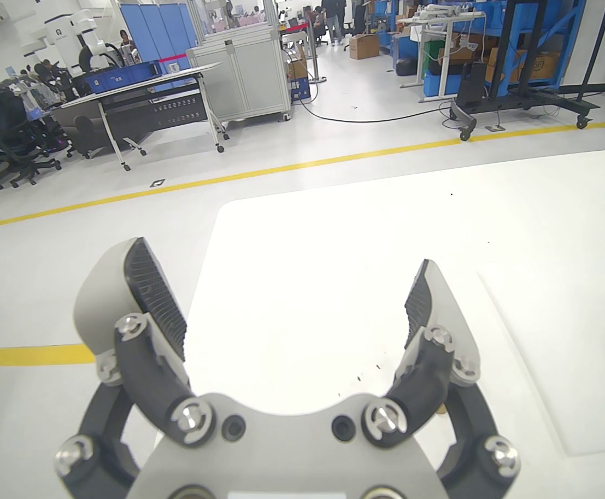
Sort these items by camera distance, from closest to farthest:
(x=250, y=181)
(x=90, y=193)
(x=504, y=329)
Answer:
(x=504, y=329), (x=250, y=181), (x=90, y=193)

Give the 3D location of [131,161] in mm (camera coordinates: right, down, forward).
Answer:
(-1943, -999, 2838)

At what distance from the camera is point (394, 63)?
12.793 feet

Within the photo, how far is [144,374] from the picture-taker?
0.220 ft

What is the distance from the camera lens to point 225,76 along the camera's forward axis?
276.1 centimetres

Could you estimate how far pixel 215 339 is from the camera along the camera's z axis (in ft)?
1.061

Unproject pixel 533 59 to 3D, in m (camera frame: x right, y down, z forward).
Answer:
(1.845, -1.508, 1.943)

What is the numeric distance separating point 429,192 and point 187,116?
2873mm

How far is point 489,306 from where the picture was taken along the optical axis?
294mm

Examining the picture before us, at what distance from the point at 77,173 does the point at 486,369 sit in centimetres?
396.1

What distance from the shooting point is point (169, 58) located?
333.4 cm

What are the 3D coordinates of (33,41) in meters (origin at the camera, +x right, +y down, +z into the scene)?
(-3.786, -2.932, 3.109)

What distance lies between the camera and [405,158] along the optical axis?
1.948m

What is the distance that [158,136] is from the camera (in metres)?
3.315

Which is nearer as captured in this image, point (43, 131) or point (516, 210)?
point (516, 210)

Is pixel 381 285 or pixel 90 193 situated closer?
pixel 381 285

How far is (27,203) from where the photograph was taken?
252.3cm

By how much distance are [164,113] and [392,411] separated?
10.613ft

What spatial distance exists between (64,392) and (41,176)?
3468 millimetres

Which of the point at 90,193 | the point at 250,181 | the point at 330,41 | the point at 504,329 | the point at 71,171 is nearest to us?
the point at 504,329

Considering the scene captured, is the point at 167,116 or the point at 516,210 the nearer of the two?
the point at 516,210

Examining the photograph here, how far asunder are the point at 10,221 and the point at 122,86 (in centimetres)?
171.0

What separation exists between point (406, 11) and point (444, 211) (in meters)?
5.101
